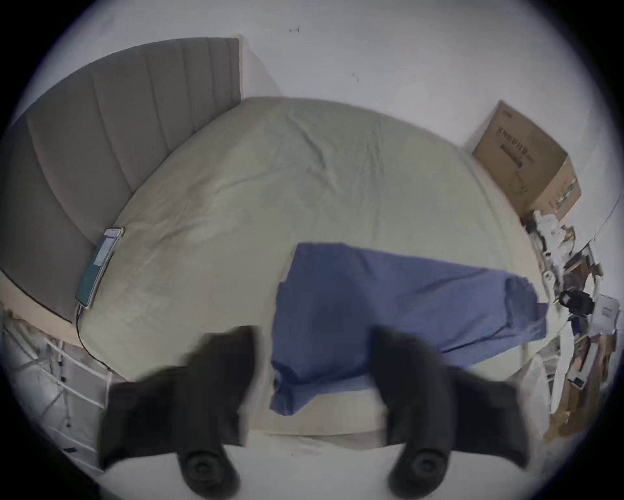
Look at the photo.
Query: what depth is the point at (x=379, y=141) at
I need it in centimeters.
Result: The point at (x=379, y=141) sits 51.2 centimeters from the camera.
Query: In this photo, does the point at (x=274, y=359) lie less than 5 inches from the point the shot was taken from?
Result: no
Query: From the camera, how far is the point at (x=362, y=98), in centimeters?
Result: In this image, the depth of the point at (x=362, y=98) is roughly 74.8 centimeters.
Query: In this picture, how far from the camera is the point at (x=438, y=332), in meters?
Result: The distance between the lens and the point at (x=438, y=332) is 0.215 meters.
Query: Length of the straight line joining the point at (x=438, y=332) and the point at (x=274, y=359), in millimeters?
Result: The distance from the point at (x=438, y=332) to the point at (x=274, y=359) is 232 millimeters.
